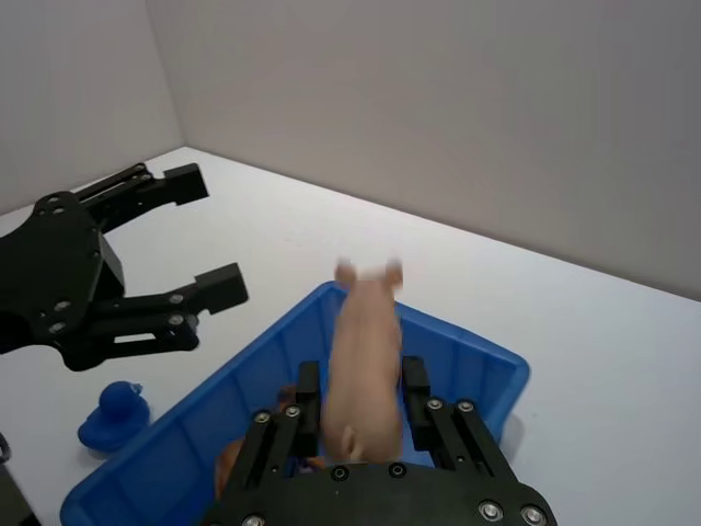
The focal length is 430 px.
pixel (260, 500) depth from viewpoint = 4 inches
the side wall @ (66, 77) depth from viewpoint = 27 inches
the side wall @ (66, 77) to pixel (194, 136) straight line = 9 inches
